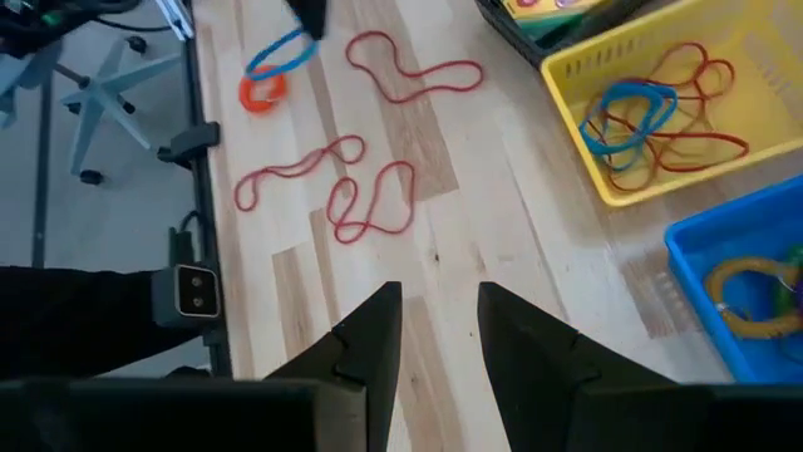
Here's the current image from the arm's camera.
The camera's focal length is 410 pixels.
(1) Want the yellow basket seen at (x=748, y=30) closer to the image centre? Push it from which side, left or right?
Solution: Right
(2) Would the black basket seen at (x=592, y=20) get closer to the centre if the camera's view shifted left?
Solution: No
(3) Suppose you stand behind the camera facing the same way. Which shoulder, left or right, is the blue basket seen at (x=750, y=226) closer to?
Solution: Right
